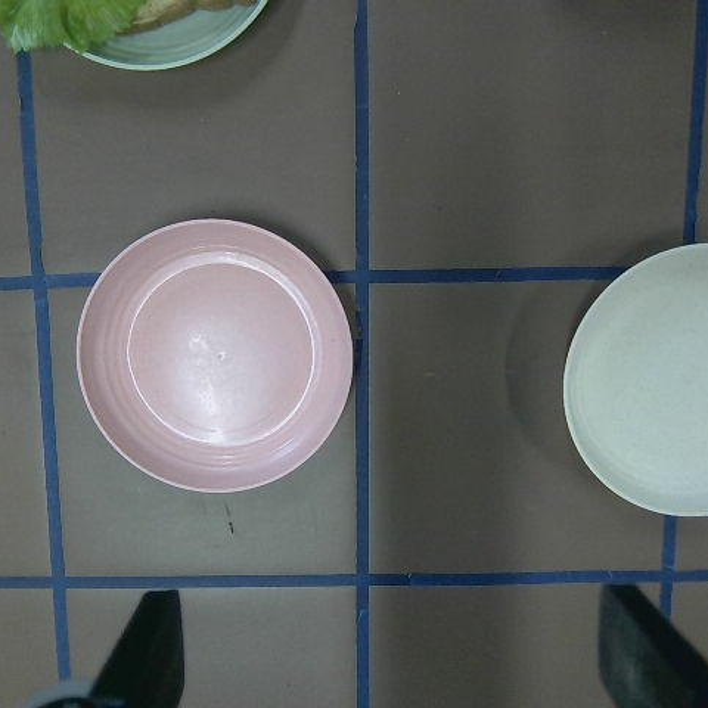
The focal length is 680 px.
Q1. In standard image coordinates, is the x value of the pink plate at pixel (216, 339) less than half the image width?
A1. yes

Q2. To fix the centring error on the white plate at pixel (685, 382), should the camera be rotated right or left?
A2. right

